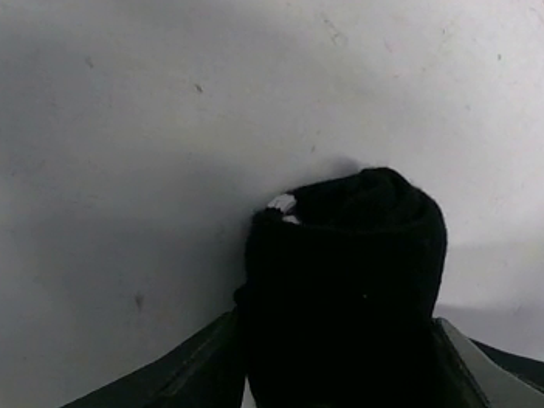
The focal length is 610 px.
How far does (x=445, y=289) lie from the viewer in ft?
0.673

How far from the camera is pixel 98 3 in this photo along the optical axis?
11.8 cm

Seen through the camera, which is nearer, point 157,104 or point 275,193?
point 157,104

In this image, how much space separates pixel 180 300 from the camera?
0.152 metres

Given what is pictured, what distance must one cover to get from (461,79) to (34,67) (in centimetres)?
11.0

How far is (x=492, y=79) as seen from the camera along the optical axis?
0.177m

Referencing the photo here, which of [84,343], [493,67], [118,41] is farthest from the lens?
[493,67]

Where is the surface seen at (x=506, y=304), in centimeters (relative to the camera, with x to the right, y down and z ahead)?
(9.3, 4.0, 22.9)

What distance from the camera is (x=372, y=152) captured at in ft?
0.539

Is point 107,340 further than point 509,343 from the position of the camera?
No

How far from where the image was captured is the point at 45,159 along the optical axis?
0.124 metres

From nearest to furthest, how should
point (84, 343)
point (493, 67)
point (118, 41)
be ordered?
1. point (118, 41)
2. point (84, 343)
3. point (493, 67)

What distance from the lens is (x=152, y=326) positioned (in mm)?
151

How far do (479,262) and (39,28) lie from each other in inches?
6.18

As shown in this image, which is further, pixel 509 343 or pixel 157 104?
pixel 509 343

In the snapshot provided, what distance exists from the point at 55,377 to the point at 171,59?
0.249 ft

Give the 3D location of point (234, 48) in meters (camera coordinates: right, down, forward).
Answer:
(-0.007, -0.033, 0.134)

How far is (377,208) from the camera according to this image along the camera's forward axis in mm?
143

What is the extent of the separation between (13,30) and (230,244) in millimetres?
65

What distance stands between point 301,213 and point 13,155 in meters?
0.062

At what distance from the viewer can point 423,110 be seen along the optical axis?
0.551 ft

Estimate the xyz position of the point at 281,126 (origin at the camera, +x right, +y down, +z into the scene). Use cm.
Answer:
(0.3, -1.8, 14.7)
